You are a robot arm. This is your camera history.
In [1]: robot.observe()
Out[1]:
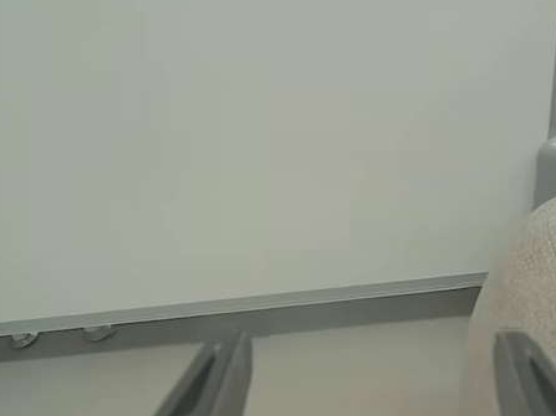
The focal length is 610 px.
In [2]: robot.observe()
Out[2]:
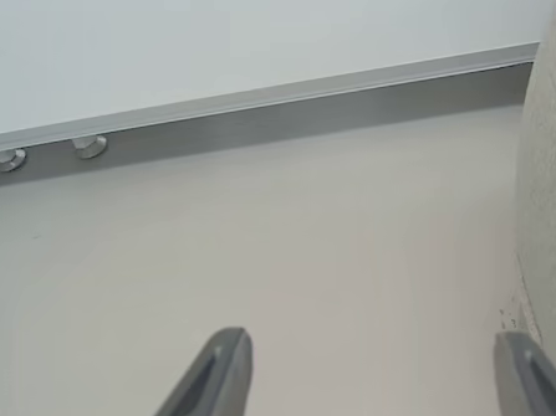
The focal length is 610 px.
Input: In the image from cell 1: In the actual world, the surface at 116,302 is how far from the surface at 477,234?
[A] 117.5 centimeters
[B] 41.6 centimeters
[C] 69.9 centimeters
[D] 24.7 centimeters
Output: B
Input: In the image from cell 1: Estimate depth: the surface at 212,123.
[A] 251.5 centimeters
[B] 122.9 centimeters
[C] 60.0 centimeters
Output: C
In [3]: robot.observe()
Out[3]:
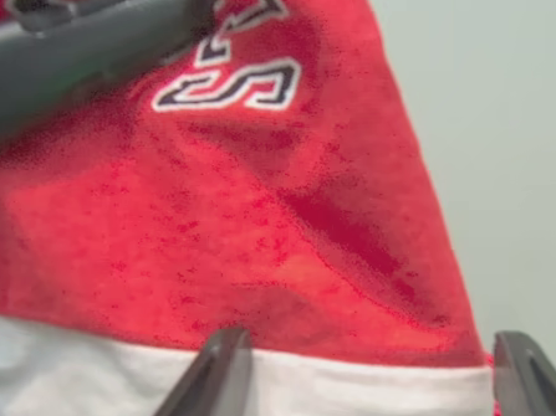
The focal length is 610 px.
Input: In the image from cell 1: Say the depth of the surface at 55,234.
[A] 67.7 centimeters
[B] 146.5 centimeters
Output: A
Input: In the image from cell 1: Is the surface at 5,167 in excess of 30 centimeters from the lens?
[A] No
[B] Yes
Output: B
